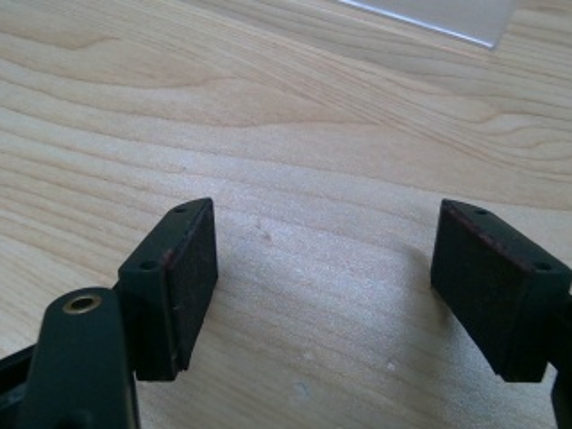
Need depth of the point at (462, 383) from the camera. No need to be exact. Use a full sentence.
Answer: The camera's distance to the point at (462, 383) comes out to 0.09 metres.
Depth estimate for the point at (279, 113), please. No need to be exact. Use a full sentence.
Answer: From the lens, the point at (279, 113) is about 0.13 metres away.
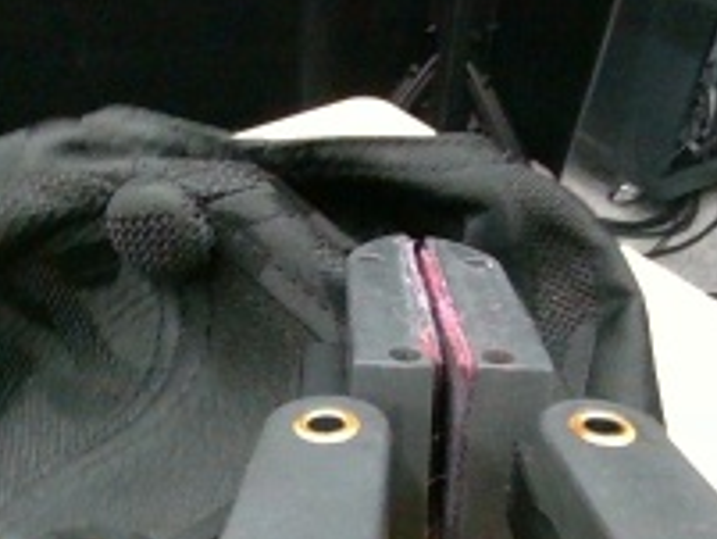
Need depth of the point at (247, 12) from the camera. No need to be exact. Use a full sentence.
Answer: The camera's distance to the point at (247, 12) comes out to 1.03 metres.
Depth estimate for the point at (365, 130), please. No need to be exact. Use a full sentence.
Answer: From the lens, the point at (365, 130) is about 0.62 metres away.
